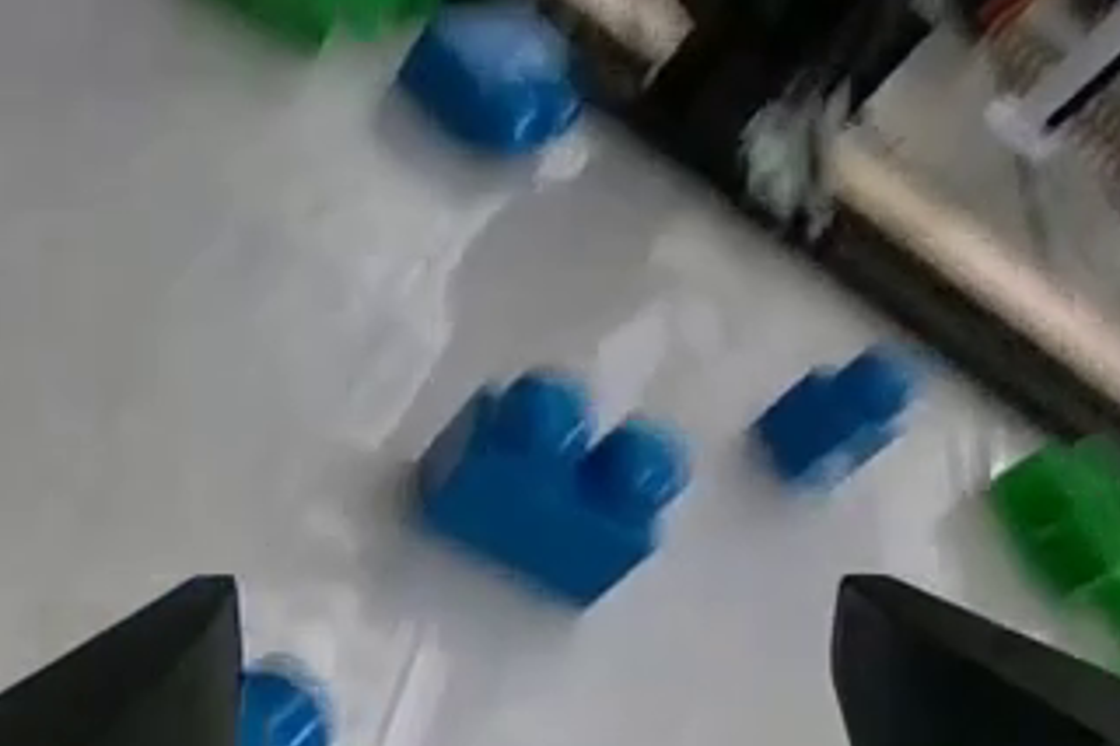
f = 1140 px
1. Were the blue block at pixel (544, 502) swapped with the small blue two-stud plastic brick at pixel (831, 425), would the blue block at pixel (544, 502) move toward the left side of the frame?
no
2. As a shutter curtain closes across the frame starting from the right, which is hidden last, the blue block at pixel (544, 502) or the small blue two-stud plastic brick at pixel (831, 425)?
the blue block
